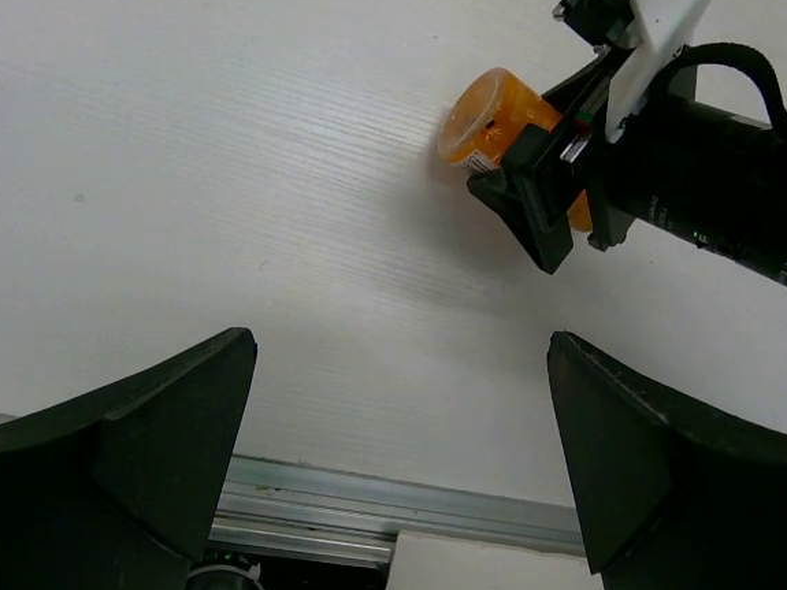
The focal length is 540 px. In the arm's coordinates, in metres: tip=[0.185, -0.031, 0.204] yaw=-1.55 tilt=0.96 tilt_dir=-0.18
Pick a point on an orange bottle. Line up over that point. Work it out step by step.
Orange bottle: at (493, 111)
Spot straight below the gripper: (327, 322)
Error right in the picture: about 0.076 m
Error up in the picture: about 0.111 m
Picture right, in the arm's axes = (cos(yaw), sin(yaw)) = (cos(-1.55), sin(-1.55)) = (0.021, -1.000)
Picture up, in the arm's axes = (-sin(yaw), cos(yaw)) = (1.000, 0.021)
Move = error right * picture right + error up * picture up = 0.076 * (0.021, -1.000) + 0.111 * (1.000, 0.021) = (0.113, -0.074) m
Target = tip + move = (0.185, -0.031) + (0.113, -0.074) = (0.298, -0.105) m
Length of the move = sqrt(0.113^2 + (-0.074)^2) = 0.135 m
Lined up already (within 0.02 m)? 0.135 >= 0.02, so no
